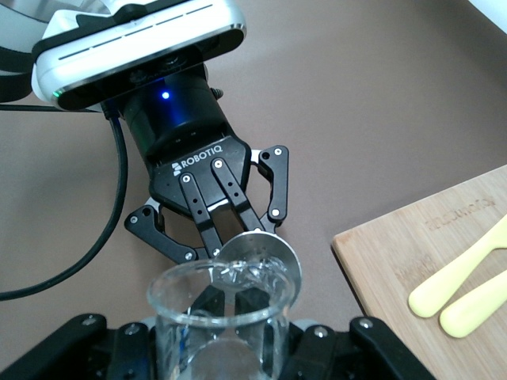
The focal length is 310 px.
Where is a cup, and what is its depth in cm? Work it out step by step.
Location: (223, 324)
Edges: (156, 319), (287, 319)
Span in pixels = 287 − 156 = 131 px
Physical span ≈ 4.8 cm
Depth = focal length × physical span / span in pixels = 310 × 4.8 / 131 = 11.4 cm
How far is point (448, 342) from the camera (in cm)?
23.7
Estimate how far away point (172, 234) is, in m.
0.329
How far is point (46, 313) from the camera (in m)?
0.309
